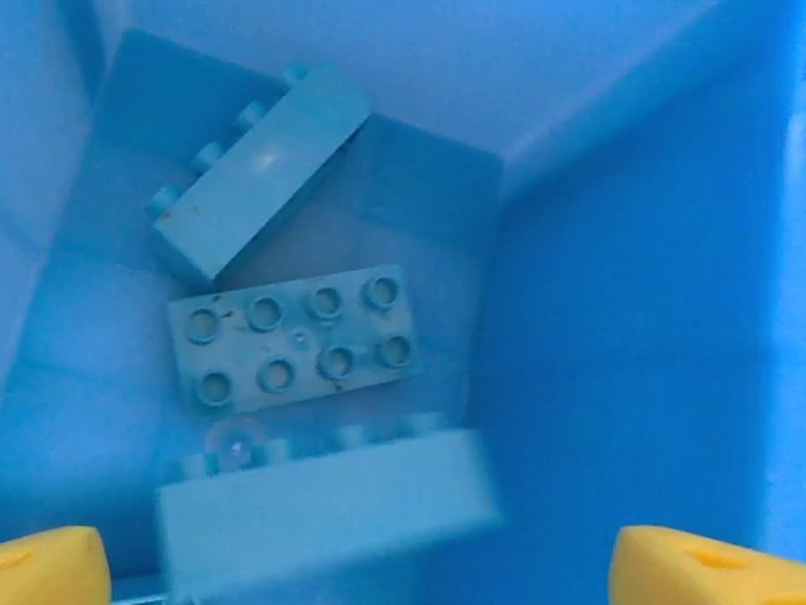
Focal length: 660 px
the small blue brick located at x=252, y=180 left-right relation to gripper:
left
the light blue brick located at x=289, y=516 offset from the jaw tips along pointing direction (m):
0.041
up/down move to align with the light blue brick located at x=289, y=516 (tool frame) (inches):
down 1.2
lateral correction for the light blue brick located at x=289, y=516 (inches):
left 0.6
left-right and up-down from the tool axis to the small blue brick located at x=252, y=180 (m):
left 0.025, then up 0.031
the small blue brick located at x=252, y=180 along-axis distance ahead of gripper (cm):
9.1
